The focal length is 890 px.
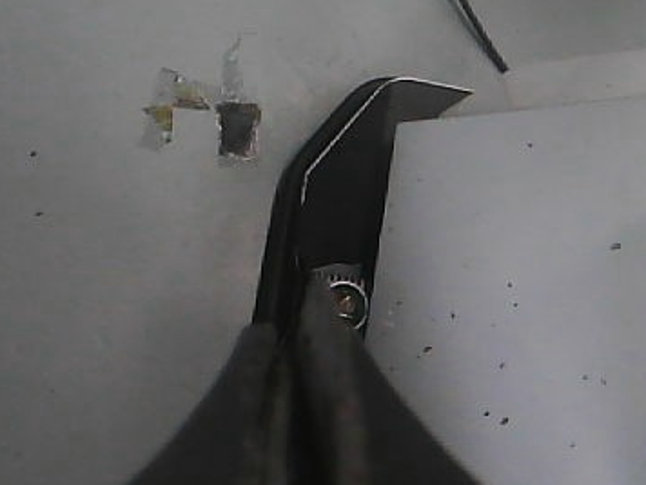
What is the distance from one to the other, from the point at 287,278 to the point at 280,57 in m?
0.271

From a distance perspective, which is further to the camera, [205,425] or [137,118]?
[137,118]

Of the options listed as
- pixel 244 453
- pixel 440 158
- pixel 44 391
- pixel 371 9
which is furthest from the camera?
pixel 371 9

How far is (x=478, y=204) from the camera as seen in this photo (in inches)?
28.36

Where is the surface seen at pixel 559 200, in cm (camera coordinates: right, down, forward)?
(16.6, -3.0, 62.9)

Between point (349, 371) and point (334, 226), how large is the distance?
843mm

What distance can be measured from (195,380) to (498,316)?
43.3cm

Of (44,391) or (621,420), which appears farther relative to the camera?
(44,391)

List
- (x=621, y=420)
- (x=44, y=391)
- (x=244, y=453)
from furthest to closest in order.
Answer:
(x=44, y=391)
(x=621, y=420)
(x=244, y=453)

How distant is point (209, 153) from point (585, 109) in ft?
1.642

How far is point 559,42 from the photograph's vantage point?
110.3cm

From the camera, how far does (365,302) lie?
0.873 metres

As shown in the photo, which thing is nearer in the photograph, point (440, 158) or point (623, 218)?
point (623, 218)

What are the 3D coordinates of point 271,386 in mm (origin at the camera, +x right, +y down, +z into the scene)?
(-6, 17, 107)

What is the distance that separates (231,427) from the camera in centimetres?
9.7

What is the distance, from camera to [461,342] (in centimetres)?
70.2

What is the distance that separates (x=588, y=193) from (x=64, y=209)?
59.7 centimetres

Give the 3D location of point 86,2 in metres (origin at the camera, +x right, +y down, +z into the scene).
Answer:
(-0.273, -0.276, 1.007)

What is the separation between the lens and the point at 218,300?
100.2 centimetres

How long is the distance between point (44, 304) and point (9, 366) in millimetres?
73

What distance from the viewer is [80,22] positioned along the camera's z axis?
1004 mm

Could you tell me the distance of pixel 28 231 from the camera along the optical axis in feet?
3.182

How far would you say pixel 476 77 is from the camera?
107.9cm
